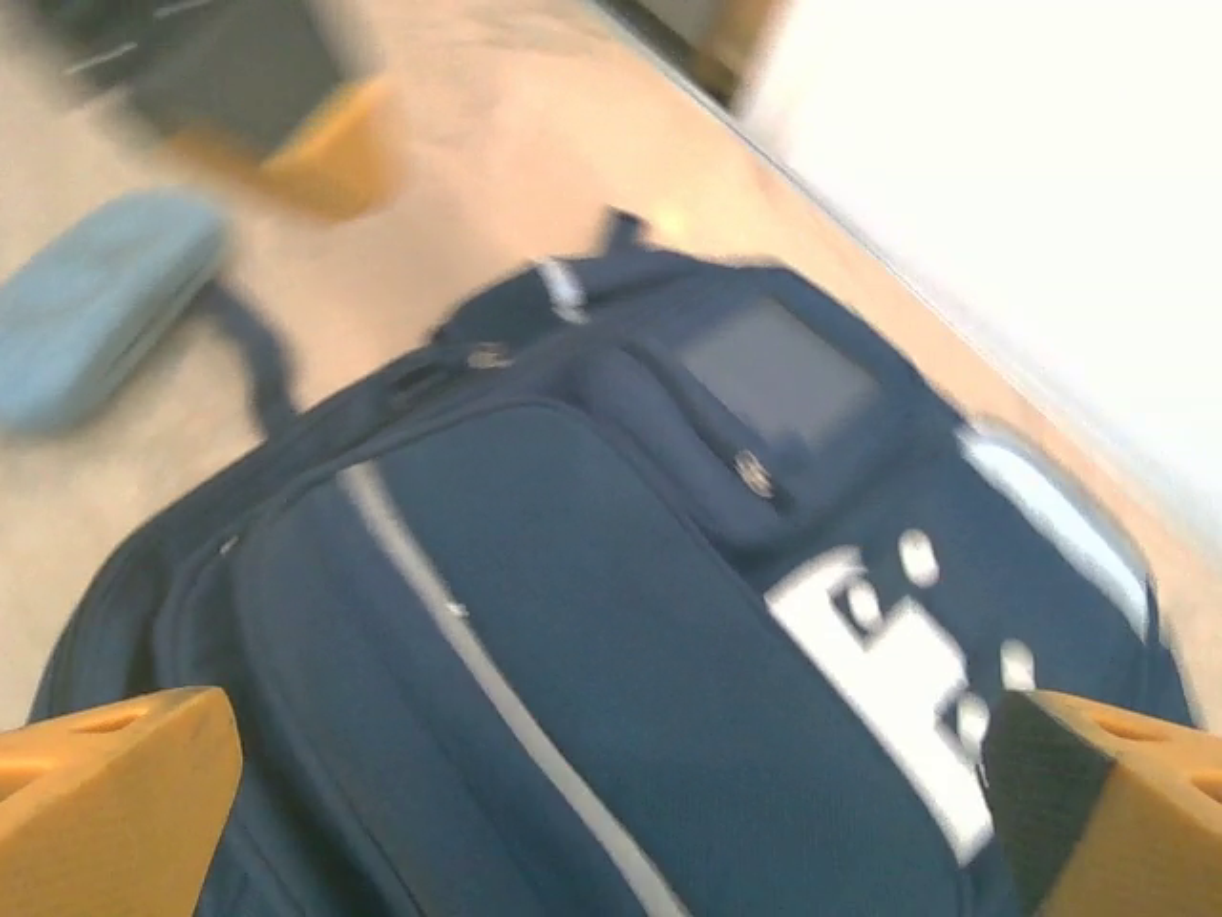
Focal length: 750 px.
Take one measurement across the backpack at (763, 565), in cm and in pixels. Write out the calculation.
Real size: about 40.8 cm
Edge pixels: (105, 565), (1140, 565)
Size in the image = 1140 - 105 = 1035 px
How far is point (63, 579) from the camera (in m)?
0.294
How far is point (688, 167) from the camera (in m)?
0.583
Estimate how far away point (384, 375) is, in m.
0.316
